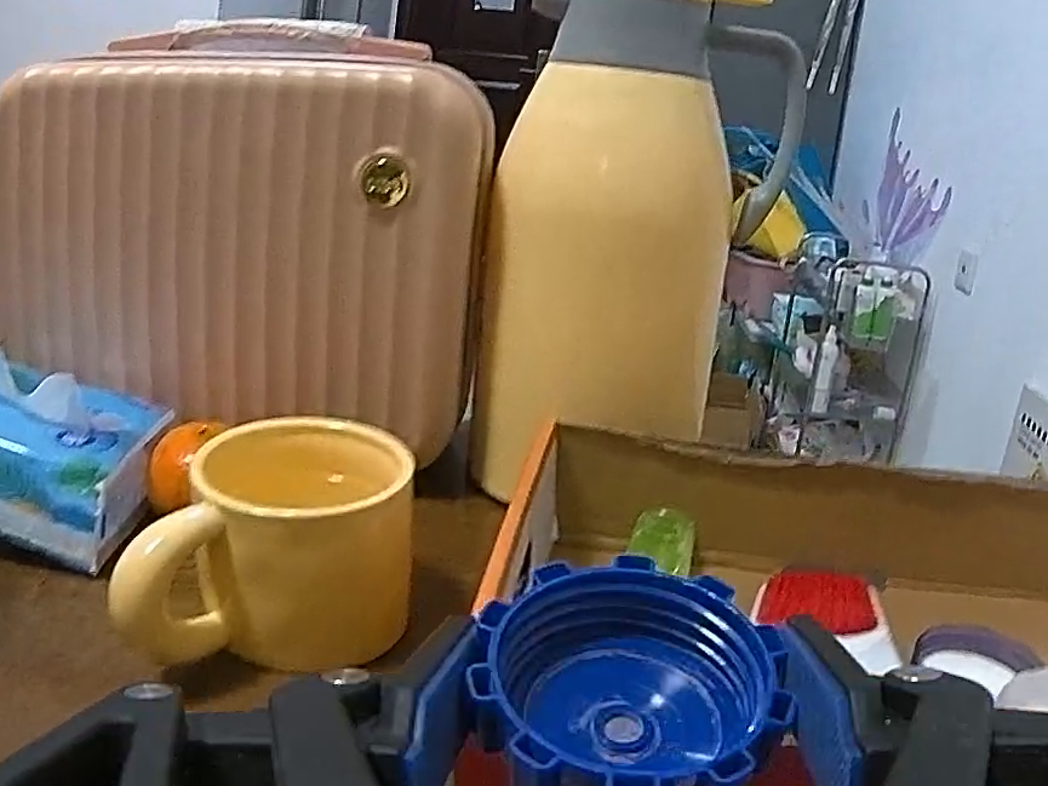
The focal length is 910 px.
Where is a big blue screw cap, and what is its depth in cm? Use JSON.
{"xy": [628, 692], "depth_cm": 14.6}
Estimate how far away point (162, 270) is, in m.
0.44
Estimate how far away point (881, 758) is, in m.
0.10
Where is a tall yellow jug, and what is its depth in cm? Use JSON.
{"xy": [614, 188], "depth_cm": 45.7}
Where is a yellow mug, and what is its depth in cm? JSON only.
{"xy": [298, 516], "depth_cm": 31.8}
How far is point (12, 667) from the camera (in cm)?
30.2
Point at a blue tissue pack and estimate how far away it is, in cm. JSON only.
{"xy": [9, 451], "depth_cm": 34.8}
